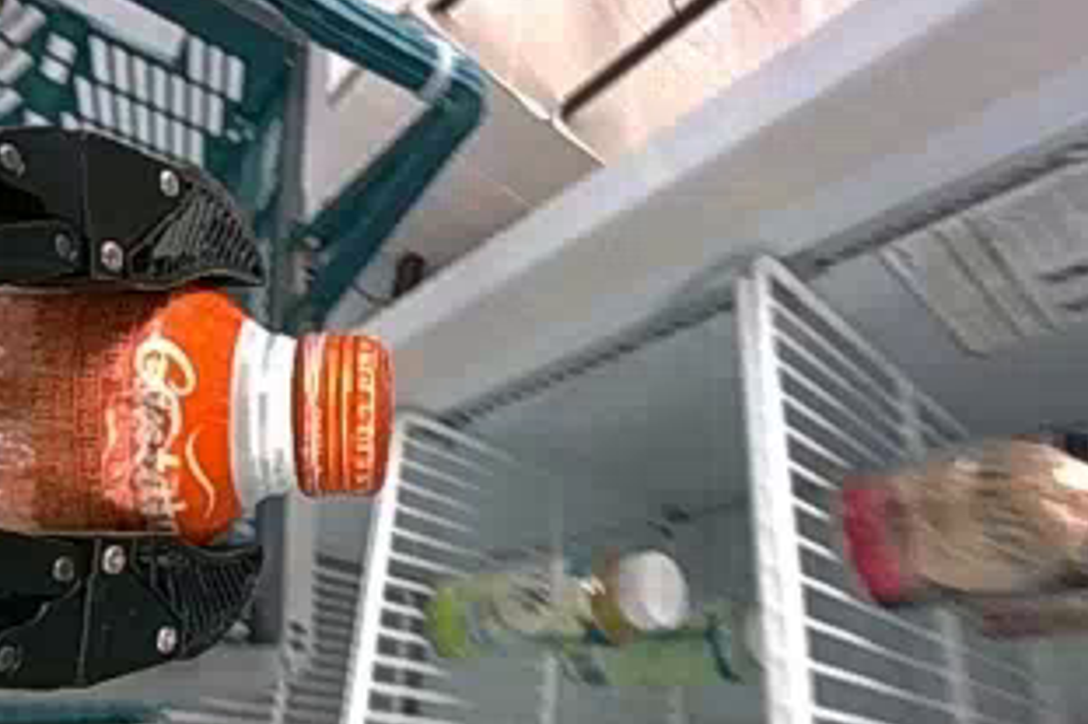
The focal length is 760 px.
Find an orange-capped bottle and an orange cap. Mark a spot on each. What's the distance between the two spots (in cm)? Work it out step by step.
Orange-capped bottle: pixel (82, 410), depth ~ 14.2 cm
Orange cap: pixel (341, 372), depth ~ 16.6 cm
Offset in the image plane ~ 4.4 cm
Depth offset = 16.6 - 14.2 = 2.4 cm
Distance = sqrt(offset in the image plane**2 + depth offset**2) = sqrt(4.4**2 + 2.4**2) = 5.0 cm
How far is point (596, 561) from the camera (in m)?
0.430
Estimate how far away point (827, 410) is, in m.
0.392
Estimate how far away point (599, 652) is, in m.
0.552
